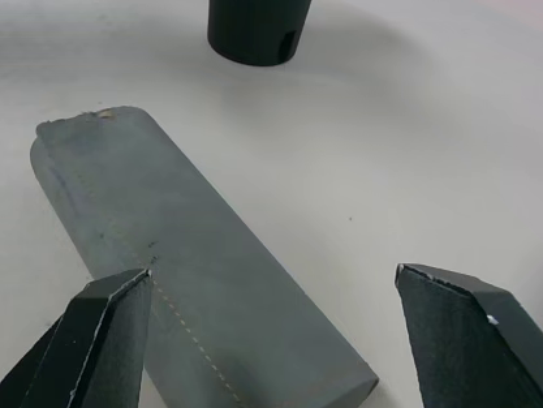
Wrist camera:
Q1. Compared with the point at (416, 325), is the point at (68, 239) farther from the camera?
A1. Yes

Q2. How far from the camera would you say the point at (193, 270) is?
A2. 156 millimetres

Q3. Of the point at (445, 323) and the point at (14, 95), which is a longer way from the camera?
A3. The point at (14, 95)

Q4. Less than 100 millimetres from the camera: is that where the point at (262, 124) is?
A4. No

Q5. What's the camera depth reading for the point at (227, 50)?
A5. 321 millimetres

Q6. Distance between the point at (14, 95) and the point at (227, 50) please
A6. 131 millimetres

